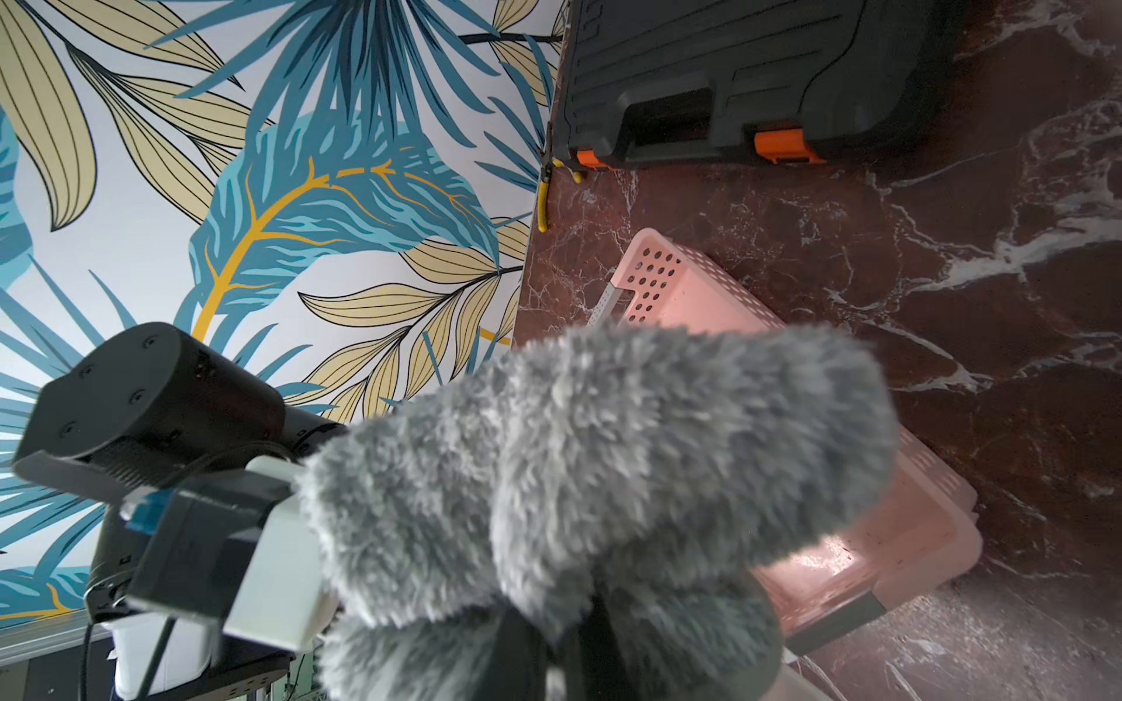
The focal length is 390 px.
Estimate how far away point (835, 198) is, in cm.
31.2
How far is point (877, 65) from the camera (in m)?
0.229
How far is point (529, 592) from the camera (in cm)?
6.9
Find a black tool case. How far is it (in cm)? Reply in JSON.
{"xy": [691, 81], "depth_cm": 33.4}
